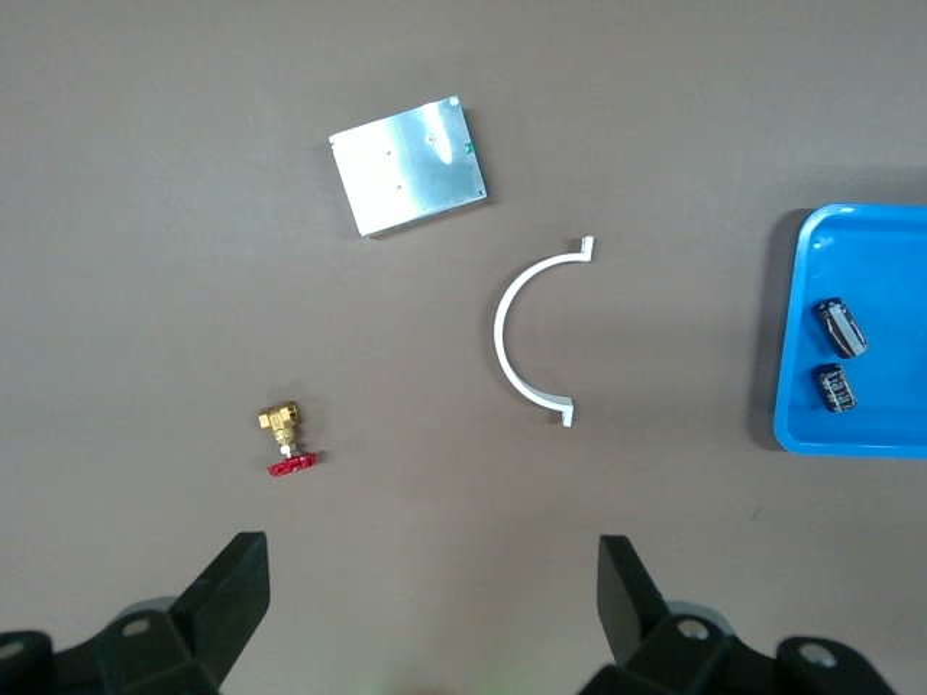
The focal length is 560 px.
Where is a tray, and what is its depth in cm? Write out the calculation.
Position in the image: (861, 254)
Edge pixels: (850, 203), (850, 455)
Size in pixels = 455 − 203 = 252 px
Physical size ≈ 26.5 cm
Distance from the camera = focal length × physical size ÷ size in pixels = 560 × 26.5 ÷ 252 = 58.9 cm
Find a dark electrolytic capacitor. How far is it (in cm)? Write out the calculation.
Position in the image: (832, 312)
Edge pixels: (825, 299), (856, 355)
Size in pixels = √((856 − 825)² + (355 − 299)²) = 64 px
Physical size ≈ 6.6 cm
Distance from the camera = focal length × physical size ÷ size in pixels = 560 × 6.6 ÷ 64 = 57.8 cm
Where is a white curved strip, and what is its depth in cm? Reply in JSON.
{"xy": [561, 404], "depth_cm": 59.5}
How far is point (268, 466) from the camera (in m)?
0.630
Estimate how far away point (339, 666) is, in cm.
67.1
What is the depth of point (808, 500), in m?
0.641
